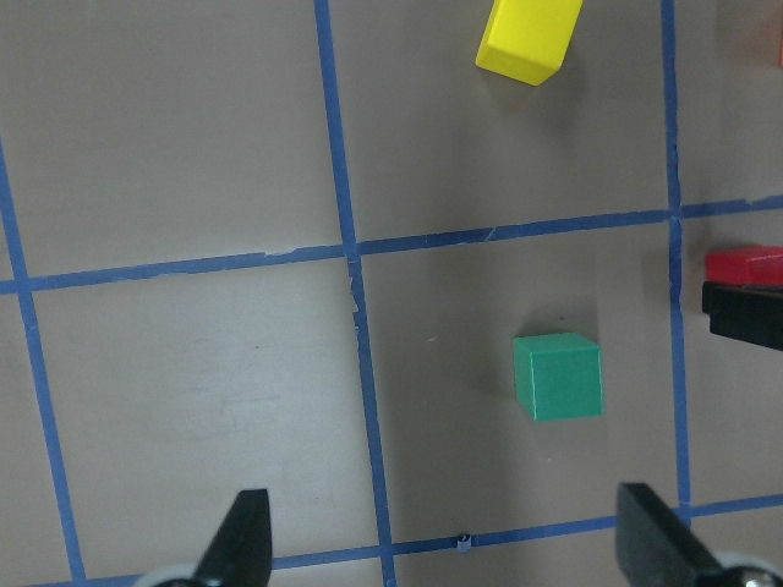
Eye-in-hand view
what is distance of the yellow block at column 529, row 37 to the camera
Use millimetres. 354 millimetres
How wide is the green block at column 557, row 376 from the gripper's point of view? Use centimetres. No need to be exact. 6 centimetres
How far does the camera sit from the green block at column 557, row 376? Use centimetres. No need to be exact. 38 centimetres
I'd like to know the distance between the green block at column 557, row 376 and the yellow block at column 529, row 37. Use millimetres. 219 millimetres
